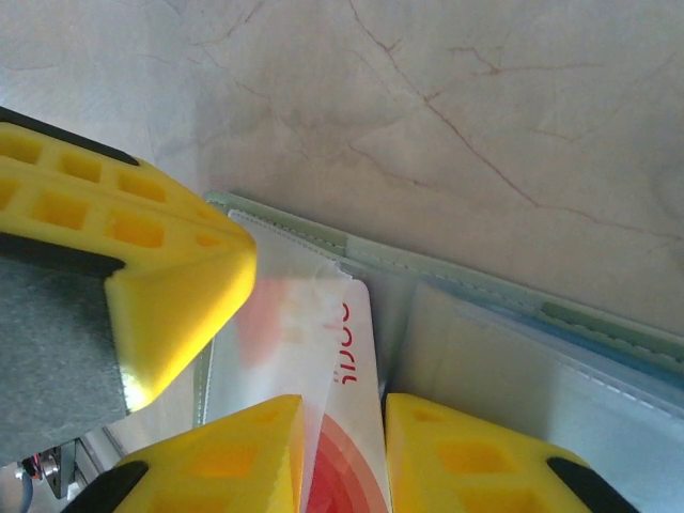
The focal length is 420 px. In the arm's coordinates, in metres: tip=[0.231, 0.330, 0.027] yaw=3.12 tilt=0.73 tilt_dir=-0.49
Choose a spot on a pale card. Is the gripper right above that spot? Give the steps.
Pale card: at (347, 428)
Spot straight below the gripper: (360, 404)
Gap right in the image ≈ -0.004 m
Gap up in the image ≈ -0.007 m
Image right, in the arm's axes = (cos(yaw), sin(yaw)) = (cos(3.12), sin(3.12)) = (-1.000, 0.022)
Image up, in the arm's axes = (-sin(yaw), cos(yaw)) = (-0.022, -1.000)
Move = gap right · image right + gap up · image up = -0.004 · (-1.000, 0.022) + (-0.007) · (-0.022, -1.000) = (0.004, 0.007) m
Target = tip + move = (0.231, 0.330) + (0.004, 0.007) = (0.235, 0.337) m
Distance to move = √(0.004² + 0.007²) = 0.008 m
Lined up (within 0.02 m)? 0.008 < 0.02, so yes
